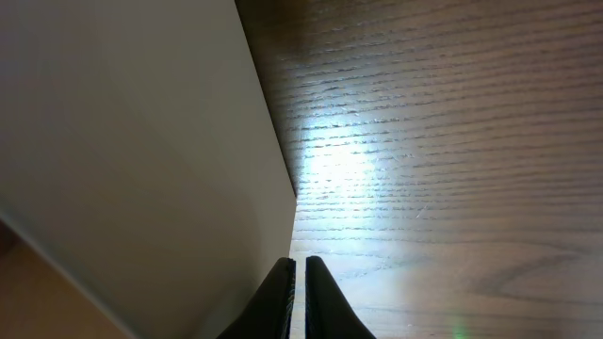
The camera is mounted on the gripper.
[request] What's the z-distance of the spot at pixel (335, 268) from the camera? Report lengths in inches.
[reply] Looks like 7.9 in.
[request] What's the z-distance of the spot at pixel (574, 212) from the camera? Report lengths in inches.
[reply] Looks like 6.0 in.
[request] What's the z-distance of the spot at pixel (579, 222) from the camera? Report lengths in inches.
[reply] Looks like 6.2 in.
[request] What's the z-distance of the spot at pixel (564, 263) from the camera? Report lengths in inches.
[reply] Looks like 6.9 in.
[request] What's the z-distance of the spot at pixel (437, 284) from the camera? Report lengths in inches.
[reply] Looks like 7.8 in.
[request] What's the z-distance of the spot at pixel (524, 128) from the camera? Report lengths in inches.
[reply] Looks like 5.1 in.
